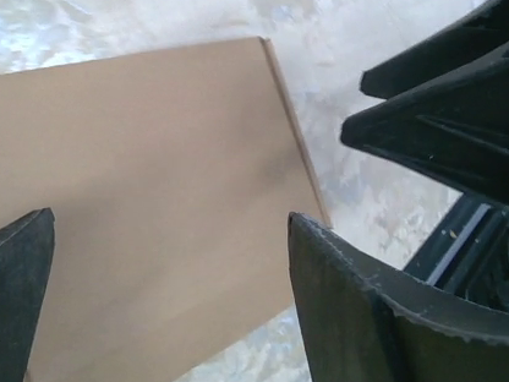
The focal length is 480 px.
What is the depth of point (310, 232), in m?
0.122
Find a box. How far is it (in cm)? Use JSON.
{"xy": [167, 159], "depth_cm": 24.8}
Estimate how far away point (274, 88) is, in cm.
30.4
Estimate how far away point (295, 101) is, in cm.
35.5
